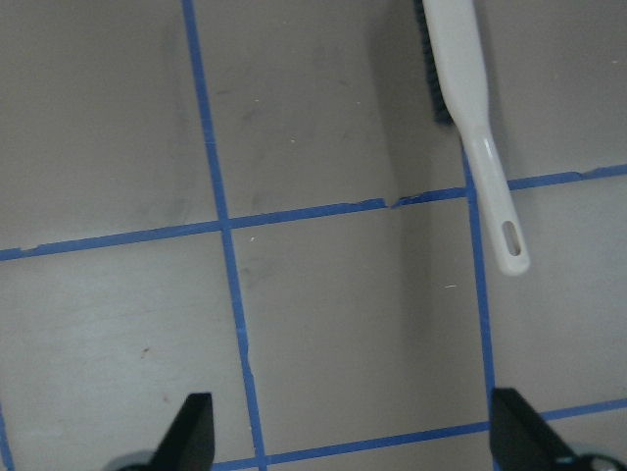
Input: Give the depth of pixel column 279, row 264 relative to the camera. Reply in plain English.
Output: Measured from the camera, pixel column 279, row 264 is 43.4 cm away.
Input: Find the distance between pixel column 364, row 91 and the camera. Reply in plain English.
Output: Looking through the camera, pixel column 364, row 91 is about 42.0 cm away.
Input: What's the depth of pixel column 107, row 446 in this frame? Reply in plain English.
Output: Pixel column 107, row 446 is at a depth of 44.5 cm.
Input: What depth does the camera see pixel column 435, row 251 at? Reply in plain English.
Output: From the lens, pixel column 435, row 251 is about 44.0 cm away.
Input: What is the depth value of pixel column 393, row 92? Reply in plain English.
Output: In this image, the depth of pixel column 393, row 92 is roughly 42.2 cm.
